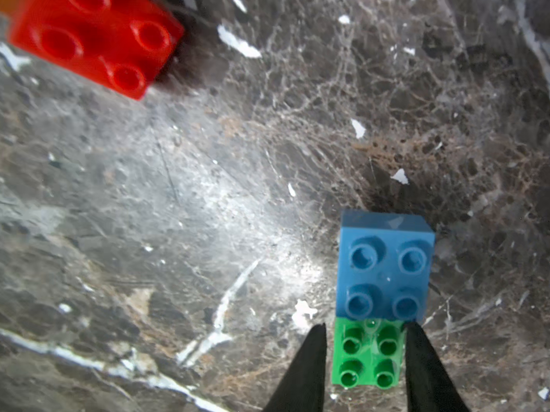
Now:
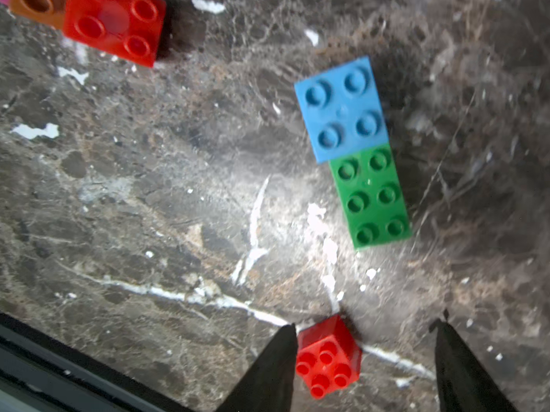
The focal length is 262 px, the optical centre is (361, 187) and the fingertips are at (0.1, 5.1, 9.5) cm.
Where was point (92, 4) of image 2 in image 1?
[73, 14]
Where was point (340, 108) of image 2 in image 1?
[384, 272]
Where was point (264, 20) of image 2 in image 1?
[307, 89]
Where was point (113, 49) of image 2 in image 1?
[89, 75]
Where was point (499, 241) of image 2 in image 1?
[483, 378]
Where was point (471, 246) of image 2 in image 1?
[455, 378]
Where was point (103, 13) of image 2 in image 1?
[88, 28]
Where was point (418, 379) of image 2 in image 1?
out of view
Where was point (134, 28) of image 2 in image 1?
[129, 54]
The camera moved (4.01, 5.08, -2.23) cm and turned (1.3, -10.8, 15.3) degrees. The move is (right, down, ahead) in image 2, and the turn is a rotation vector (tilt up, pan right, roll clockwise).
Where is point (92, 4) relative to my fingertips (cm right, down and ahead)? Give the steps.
Match in image 1: (73, 14)
Lens distortion: small
With the camera's turn undone = (73, 14) rotated by (-1.3, 10.8, -15.3) degrees = (140, 112)
Disparity in y = 112 - 4 = 108 px
Pixels from centre = 112 - 187 = -75 px
Depth = (focal length * move down - pixels from centre * move ahead) / disparity = (262 * 5.08 - (-75) * (-2.23)) / 108 = (1330.96 - 167.25) / 108 = 1163.71 / 108 = 10.8 cm
Right of the camera: about -11.1 cm
Down from the camera: about -7.1 cm
From the fingertips = (right, down, depth) - fingertips = (-11.1, -7.1, 10.8) - (0.1, 5.1, 9.5) = (-11.2, -12.2, 1.3) cm
If I closed now, would that point be between the fingertips? no
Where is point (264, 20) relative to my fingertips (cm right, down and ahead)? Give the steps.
Match in image 1: (307, 89)
Lens distortion: small
With the camera's turn undone = (307, 89) rotated by (-1.3, 10.8, -15.3) degrees = (335, 109)
Disparity in y = 109 - 20 = 89 px
Pixels from centre = 109 - 187 = -78 px
Depth = (focal length * move down - pixels from centre * move ahead) / disparity = (262 * 5.08 - (-78) * (-2.23)) / 89 = (1330.96 - 173.94) / 89 = 1157.02 / 89 = 13.0 cm
Right of the camera: about -4.8 cm
Down from the camera: about -7.8 cm
From the fingertips = (right, down, depth) - fingertips = (-4.8, -7.8, 13.0) - (0.1, 5.1, 9.5) = (-4.9, -12.9, 3.5) cm
If I closed now, would that point be between the fingertips? no
